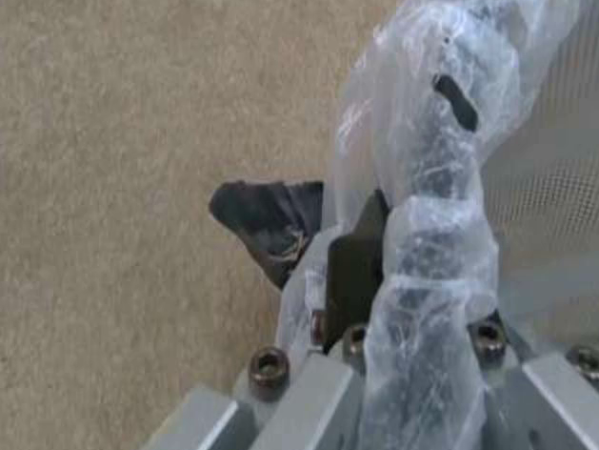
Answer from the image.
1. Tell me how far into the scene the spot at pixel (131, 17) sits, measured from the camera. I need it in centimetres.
approx. 42.7 cm
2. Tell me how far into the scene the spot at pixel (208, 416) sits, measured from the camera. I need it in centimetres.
approx. 8.3 cm
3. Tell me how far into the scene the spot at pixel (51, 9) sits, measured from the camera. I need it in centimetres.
approx. 41.4 cm
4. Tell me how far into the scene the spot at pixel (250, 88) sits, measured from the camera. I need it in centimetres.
approx. 43.2 cm
